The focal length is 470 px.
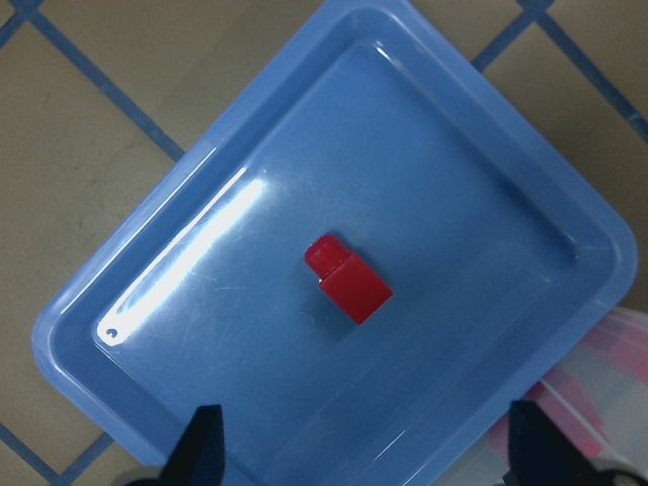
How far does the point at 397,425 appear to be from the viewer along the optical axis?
0.34 meters

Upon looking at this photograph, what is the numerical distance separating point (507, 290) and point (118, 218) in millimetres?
274

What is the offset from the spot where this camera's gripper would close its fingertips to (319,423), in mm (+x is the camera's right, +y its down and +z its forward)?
(-18, 72, 180)

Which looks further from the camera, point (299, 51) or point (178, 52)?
point (178, 52)

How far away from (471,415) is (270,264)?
16.8 cm

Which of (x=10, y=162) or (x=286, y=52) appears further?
(x=10, y=162)

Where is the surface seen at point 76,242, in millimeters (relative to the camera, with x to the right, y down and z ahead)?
(-173, -2, 323)

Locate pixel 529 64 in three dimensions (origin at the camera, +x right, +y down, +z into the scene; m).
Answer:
(0.135, -0.121, 0.314)

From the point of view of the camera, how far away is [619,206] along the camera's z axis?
325 millimetres

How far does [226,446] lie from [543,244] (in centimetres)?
26.7

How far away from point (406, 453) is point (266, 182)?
0.699 ft

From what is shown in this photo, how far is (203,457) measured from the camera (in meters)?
0.12

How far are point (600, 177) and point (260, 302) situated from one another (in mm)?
250

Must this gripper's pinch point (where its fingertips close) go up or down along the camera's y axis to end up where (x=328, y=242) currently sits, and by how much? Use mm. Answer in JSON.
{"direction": "up", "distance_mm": 59}

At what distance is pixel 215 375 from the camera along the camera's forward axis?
1.098 feet

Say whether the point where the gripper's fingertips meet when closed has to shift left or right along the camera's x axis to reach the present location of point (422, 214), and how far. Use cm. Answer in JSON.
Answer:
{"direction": "right", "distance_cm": 5.4}

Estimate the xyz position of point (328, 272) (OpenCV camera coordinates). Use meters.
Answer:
(0.001, 0.018, 0.300)

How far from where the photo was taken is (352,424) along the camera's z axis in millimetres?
340

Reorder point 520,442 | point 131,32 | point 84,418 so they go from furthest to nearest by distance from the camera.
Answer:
point 84,418 > point 131,32 > point 520,442

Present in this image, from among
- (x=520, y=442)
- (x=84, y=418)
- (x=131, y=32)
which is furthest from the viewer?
(x=84, y=418)

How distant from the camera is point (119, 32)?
0.31m

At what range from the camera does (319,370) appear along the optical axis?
1.101ft

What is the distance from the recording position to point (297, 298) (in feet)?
1.08

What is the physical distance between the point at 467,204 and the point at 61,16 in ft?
0.98

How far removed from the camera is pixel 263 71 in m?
0.28

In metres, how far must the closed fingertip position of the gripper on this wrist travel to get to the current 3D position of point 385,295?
0.14

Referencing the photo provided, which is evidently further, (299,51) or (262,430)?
(262,430)
